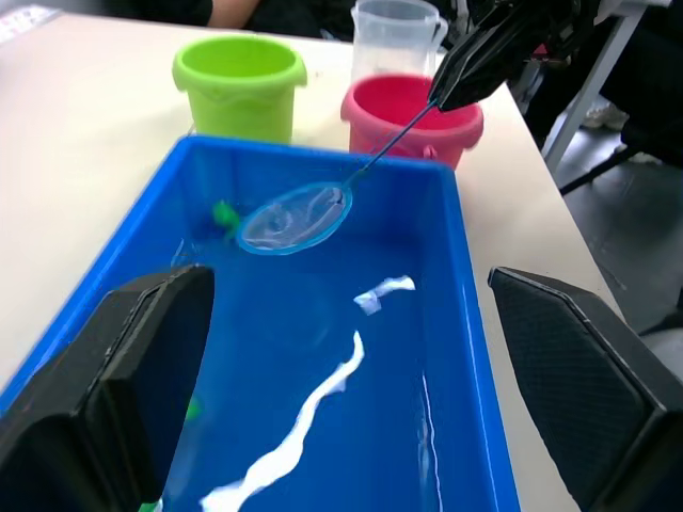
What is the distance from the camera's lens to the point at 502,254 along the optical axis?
0.34 m

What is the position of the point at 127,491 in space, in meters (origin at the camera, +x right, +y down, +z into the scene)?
(-0.032, 0.036, 0.063)

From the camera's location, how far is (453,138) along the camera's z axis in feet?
1.05

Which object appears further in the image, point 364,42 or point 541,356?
point 364,42

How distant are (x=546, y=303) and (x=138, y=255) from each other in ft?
0.71

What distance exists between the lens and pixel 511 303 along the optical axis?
0.300 ft

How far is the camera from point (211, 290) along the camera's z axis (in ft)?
0.32

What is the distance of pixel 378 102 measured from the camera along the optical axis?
410mm

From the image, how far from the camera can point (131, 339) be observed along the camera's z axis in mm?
62

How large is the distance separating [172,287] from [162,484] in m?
0.03

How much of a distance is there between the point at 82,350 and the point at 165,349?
0.039 ft

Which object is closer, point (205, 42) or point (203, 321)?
point (203, 321)

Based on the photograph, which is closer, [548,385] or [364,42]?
[548,385]

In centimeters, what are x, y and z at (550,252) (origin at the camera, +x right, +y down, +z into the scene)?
(17.7, -0.2, 35.6)

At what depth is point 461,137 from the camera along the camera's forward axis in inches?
12.76

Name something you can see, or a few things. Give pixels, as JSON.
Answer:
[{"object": "clear cup", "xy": [396, 34]}]

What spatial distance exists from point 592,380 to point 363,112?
299mm

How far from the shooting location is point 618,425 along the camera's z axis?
2.36 inches
